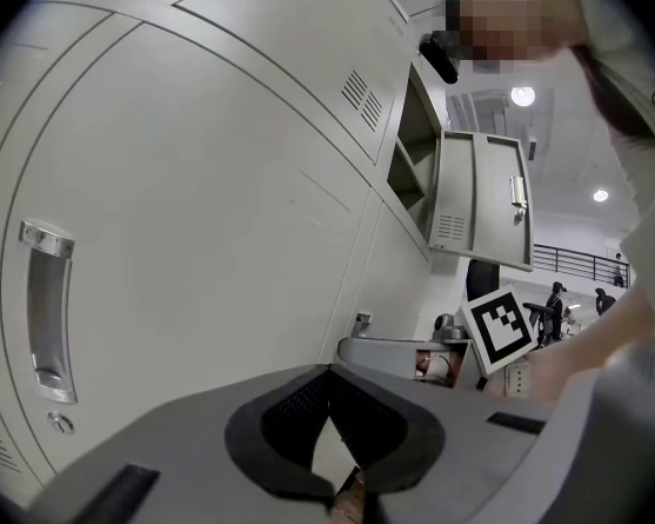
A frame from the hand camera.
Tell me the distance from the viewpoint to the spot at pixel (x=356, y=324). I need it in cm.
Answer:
Roughly 21.3 cm.
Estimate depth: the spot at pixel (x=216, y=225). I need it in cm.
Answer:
It's about 9.8 cm away.
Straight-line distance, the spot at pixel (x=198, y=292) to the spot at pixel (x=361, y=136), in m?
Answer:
About 0.217 m.
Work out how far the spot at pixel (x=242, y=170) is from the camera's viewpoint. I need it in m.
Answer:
The camera is 0.104 m from the spot at pixel (x=242, y=170).
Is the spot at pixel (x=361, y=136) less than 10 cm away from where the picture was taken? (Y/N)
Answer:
N
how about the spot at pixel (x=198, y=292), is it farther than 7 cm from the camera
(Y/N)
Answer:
Y
